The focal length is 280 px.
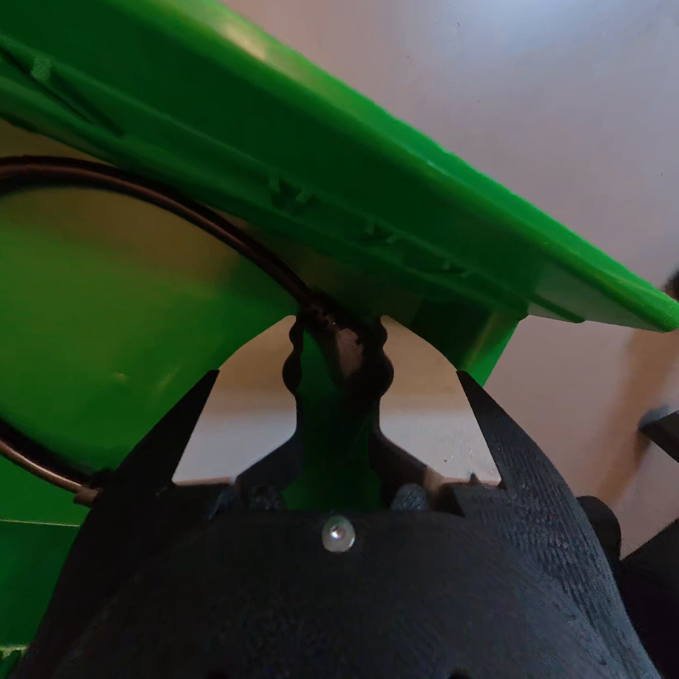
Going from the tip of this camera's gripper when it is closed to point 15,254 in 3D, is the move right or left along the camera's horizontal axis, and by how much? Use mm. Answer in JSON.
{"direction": "left", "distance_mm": 129}

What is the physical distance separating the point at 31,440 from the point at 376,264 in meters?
0.18

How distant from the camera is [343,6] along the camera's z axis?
11.3 centimetres

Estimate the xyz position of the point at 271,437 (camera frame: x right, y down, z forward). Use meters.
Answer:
(-0.017, 0.025, 0.071)

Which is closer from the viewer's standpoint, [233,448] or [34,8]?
[34,8]

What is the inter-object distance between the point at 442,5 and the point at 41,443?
269 millimetres

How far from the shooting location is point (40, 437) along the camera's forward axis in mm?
137

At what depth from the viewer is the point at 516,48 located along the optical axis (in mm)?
131

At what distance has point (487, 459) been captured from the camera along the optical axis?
0.219 feet

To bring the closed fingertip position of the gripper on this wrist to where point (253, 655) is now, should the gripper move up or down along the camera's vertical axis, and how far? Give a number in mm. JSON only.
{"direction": "down", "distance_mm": 51}

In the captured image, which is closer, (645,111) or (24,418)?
(24,418)

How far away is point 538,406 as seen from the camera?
0.676 ft

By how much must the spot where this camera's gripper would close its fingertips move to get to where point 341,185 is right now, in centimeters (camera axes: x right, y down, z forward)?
(0.1, -2.0, -9.0)

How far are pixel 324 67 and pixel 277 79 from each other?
0.380 feet

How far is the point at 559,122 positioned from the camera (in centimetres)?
14.6

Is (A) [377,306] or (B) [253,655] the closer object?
(B) [253,655]

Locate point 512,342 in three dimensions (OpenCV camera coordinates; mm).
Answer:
(112, 2, 183)

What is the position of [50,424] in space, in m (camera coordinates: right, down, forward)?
(-0.139, 0.041, 0.137)

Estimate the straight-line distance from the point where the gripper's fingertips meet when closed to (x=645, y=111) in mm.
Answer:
200

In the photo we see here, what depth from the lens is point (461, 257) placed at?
0.07 metres

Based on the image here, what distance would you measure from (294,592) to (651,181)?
26.3 centimetres

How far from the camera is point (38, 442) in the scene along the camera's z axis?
13.8 cm

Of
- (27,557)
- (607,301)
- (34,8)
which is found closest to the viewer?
(34,8)

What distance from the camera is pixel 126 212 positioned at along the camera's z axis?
0.12 m

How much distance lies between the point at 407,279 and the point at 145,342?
125 mm

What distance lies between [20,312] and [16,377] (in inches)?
1.22

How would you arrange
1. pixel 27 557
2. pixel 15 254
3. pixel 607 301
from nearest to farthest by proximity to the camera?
pixel 607 301
pixel 15 254
pixel 27 557
